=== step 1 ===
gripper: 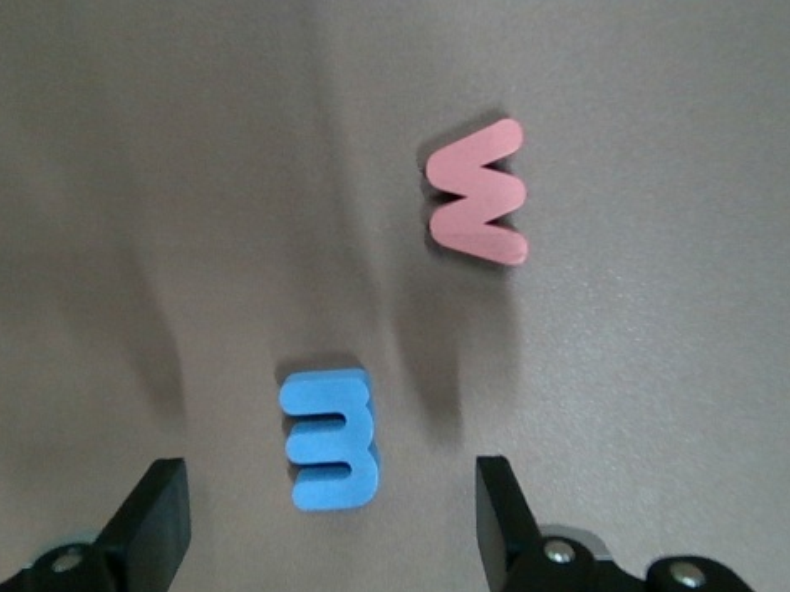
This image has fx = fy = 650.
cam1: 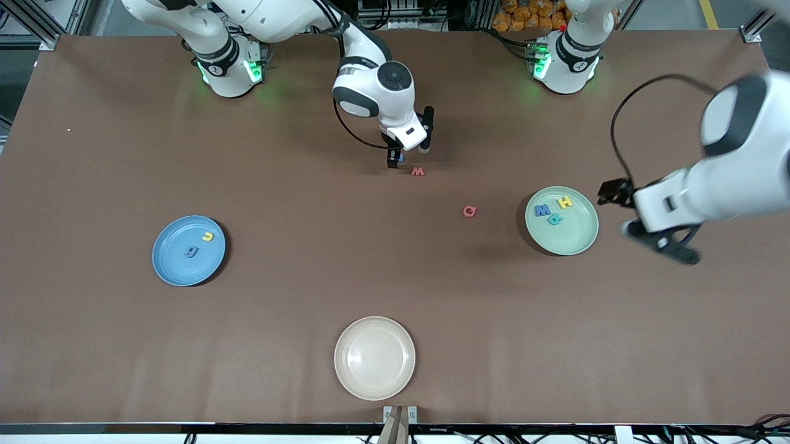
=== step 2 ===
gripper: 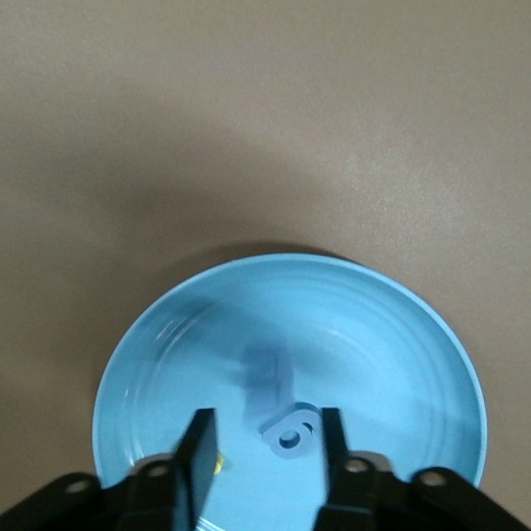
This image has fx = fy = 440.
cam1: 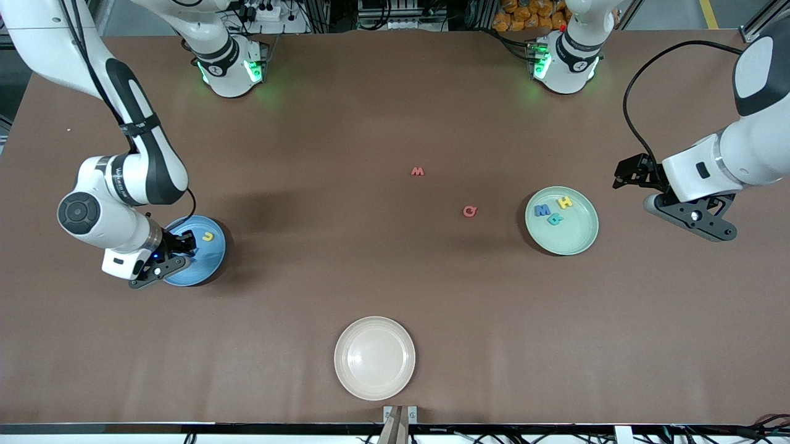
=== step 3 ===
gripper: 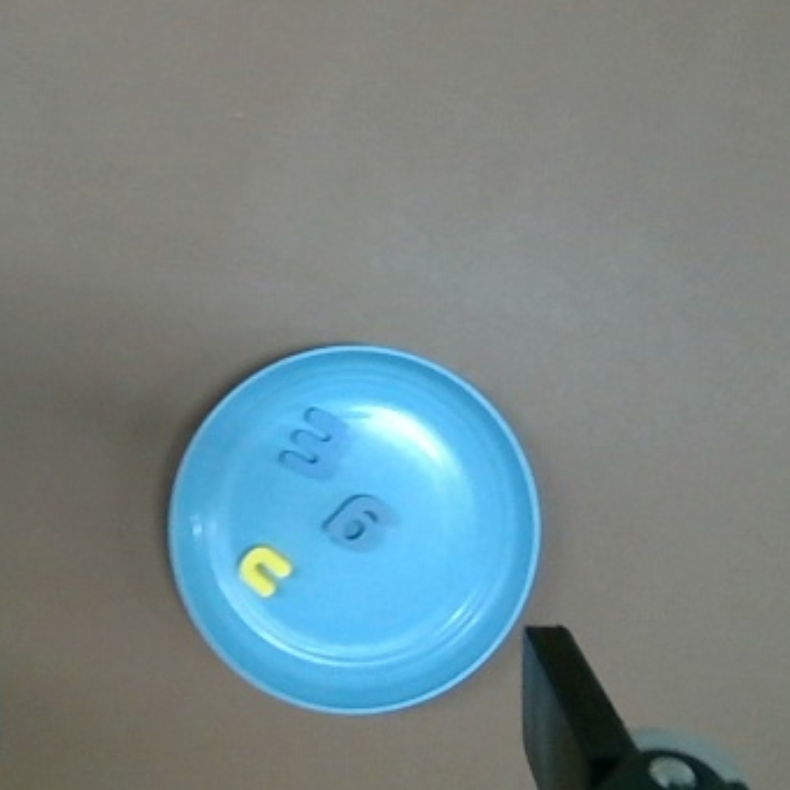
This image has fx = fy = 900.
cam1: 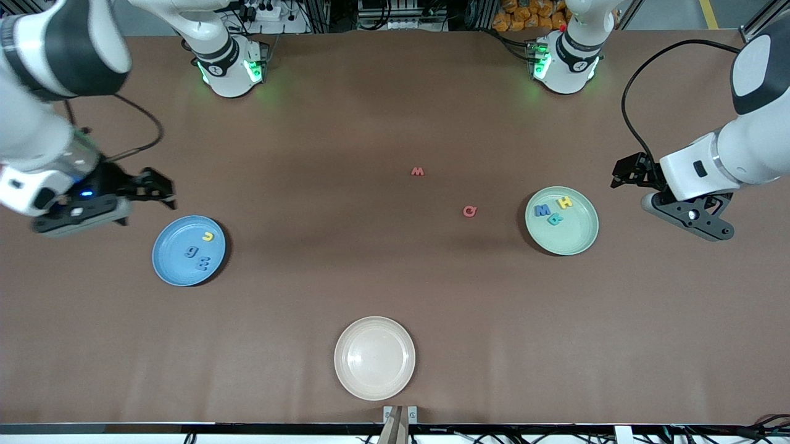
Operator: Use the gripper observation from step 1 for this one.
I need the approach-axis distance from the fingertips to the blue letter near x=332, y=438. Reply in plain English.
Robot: I'd say 11 mm.
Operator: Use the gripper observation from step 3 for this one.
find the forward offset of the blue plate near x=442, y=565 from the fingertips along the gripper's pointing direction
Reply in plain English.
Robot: That'd be 319 mm.
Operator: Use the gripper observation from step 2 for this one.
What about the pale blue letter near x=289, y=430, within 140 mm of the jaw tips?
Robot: Yes.
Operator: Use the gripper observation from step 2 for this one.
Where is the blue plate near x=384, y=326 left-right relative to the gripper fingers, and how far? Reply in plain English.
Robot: It comes to 56 mm right.
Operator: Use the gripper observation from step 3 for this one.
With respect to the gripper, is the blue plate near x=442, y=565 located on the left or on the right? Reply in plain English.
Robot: Right for the blue plate near x=442, y=565.
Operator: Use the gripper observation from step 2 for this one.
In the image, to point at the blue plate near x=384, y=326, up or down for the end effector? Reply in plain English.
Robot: Should be up.
